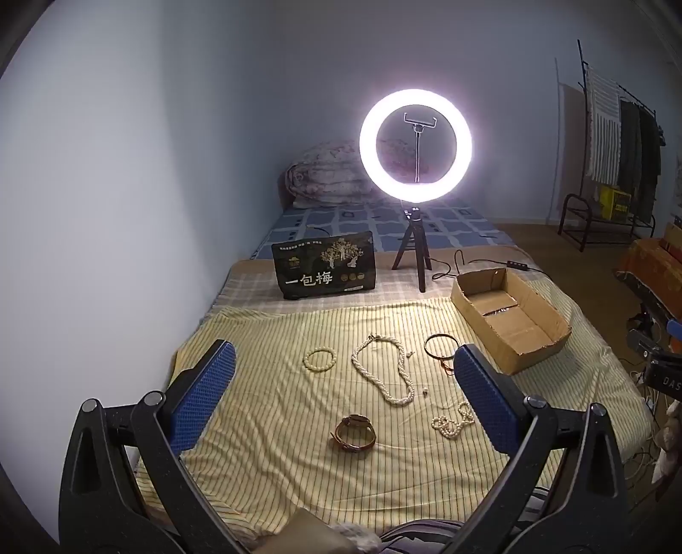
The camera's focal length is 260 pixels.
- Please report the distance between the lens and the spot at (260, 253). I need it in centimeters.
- Approx. 92 centimeters.
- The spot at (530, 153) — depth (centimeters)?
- Approx. 156 centimeters.
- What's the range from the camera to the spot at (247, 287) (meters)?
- Approx. 0.70 meters.
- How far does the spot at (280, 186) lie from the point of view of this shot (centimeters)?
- Approx. 130 centimeters.
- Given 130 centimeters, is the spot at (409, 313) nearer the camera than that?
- Yes.
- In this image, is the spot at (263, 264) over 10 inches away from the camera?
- Yes.
